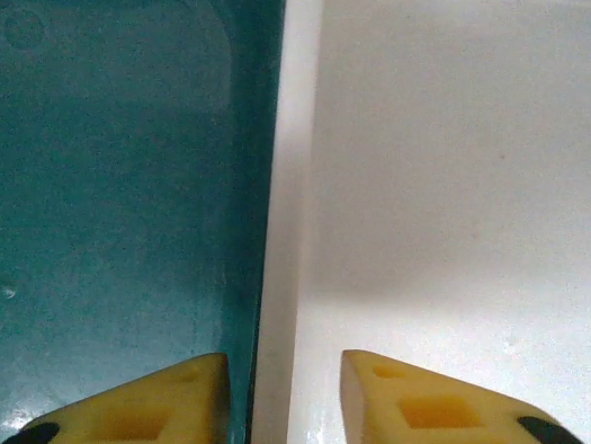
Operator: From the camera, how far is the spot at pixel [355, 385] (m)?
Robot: Approximately 0.080 m.
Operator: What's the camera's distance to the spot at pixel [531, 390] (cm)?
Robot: Approximately 14.8 cm.
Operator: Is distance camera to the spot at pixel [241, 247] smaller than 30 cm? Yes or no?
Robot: Yes.
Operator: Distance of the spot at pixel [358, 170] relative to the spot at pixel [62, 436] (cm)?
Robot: Approximately 10.1 cm.
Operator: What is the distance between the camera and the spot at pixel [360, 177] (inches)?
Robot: Approximately 5.3 in.
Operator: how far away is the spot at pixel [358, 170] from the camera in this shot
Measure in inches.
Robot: Approximately 5.3 in.
